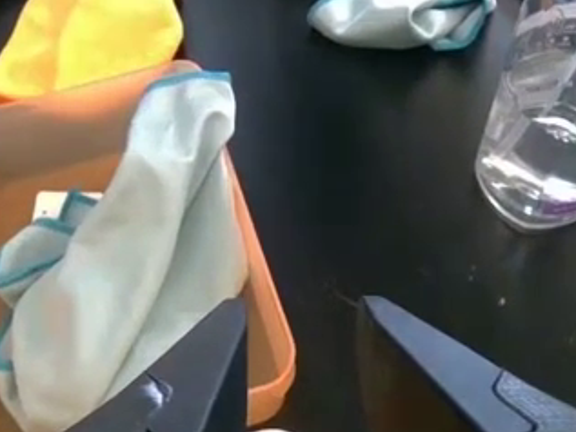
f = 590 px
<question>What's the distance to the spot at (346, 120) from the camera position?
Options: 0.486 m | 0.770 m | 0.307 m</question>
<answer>0.486 m</answer>
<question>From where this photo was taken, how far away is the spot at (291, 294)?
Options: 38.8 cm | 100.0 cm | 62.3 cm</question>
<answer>38.8 cm</answer>
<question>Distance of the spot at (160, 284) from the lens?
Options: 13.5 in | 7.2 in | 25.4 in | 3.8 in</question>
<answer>13.5 in</answer>
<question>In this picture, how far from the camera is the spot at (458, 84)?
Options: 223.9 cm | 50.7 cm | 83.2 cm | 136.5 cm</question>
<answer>50.7 cm</answer>
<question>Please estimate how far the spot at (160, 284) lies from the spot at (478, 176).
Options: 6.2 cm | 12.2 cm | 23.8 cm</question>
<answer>23.8 cm</answer>
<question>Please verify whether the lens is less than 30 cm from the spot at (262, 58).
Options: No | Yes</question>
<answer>No</answer>
